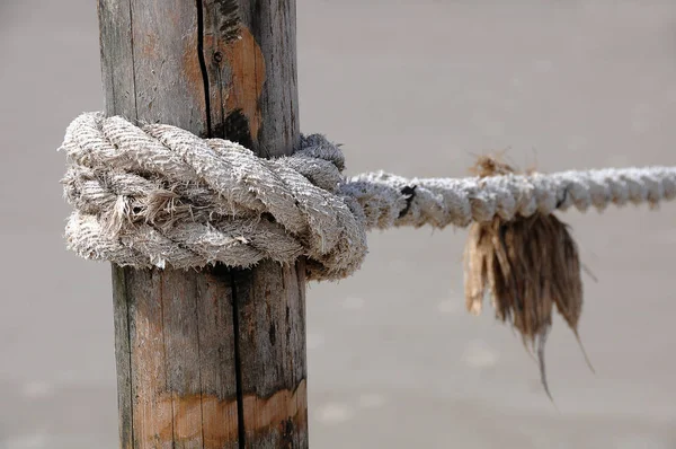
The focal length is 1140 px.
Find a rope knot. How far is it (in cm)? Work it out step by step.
Position in the image: (206, 200)
Edge pixels: (64, 179), (364, 222)
Span in pixels = √((364 - 64)² + (222 - 179)²) = 303 px
Real span ≈ 19.0 cm
Depth = focal length · real span / span in pixels = 1140 · 19.0 / 303 = 71.5 cm
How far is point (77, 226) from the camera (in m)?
0.747
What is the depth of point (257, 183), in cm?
70.7
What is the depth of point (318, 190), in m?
0.735
